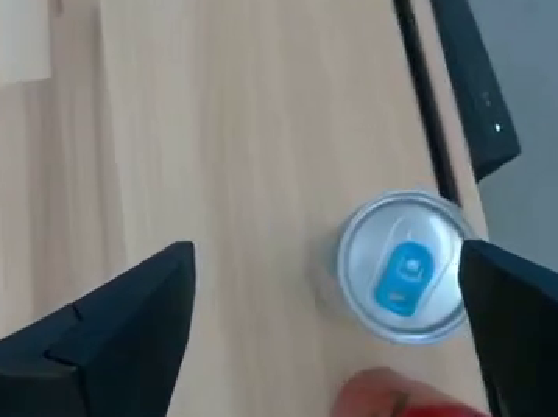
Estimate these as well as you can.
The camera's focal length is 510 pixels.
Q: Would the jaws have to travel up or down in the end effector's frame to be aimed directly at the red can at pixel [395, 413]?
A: down
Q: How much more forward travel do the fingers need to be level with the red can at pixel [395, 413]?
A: 57 mm
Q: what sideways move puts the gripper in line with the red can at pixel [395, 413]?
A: 32 mm to the right
